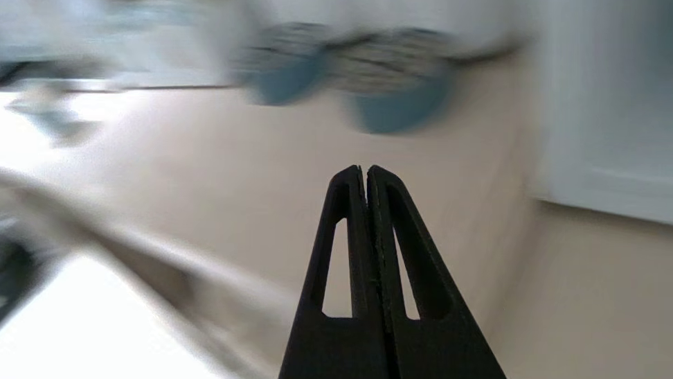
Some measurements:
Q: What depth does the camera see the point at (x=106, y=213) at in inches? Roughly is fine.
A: 27 in
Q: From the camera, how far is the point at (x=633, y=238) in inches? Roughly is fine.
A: 12 in
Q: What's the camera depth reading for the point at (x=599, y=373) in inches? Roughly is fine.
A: 10 in
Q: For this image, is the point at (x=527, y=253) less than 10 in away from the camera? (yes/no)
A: no
